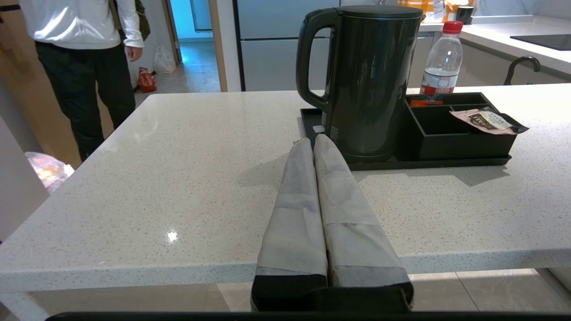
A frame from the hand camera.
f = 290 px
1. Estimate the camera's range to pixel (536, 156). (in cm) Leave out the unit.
54.4
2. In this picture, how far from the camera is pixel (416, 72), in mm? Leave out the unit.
2027
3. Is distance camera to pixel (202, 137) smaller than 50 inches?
Yes
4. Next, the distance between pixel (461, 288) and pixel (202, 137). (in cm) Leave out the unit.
121.5
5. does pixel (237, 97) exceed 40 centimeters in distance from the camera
Yes
